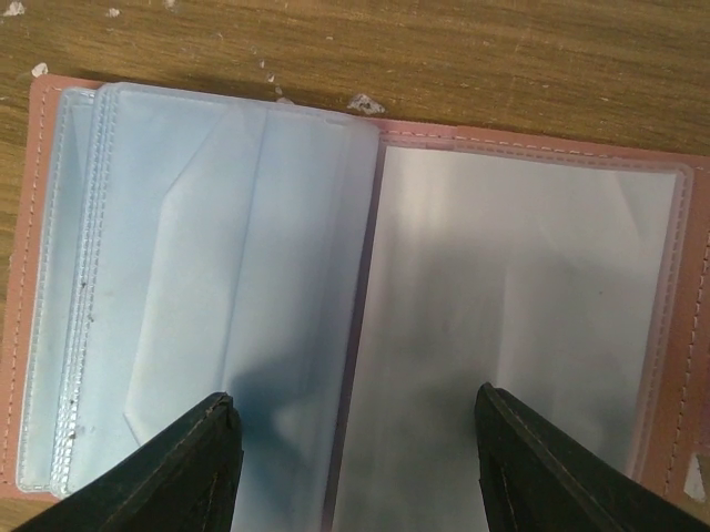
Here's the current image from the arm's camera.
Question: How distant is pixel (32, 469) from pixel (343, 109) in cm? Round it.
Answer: About 11 cm.

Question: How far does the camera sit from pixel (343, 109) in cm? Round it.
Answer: About 10 cm.

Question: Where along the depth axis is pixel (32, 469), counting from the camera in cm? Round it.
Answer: About 10 cm.

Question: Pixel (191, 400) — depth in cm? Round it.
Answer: About 9 cm.

